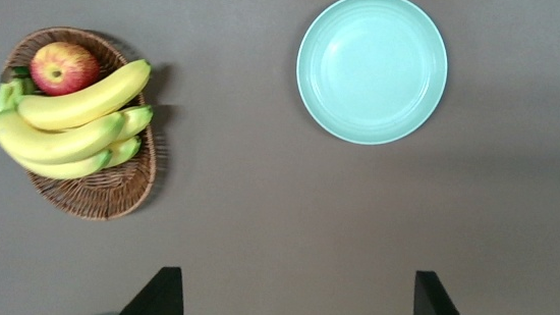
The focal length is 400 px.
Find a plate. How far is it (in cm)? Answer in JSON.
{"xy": [372, 67], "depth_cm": 54.4}
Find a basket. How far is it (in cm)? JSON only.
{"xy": [107, 195], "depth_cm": 60.2}
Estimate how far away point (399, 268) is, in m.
0.620
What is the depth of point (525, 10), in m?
0.520
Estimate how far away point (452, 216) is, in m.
0.595
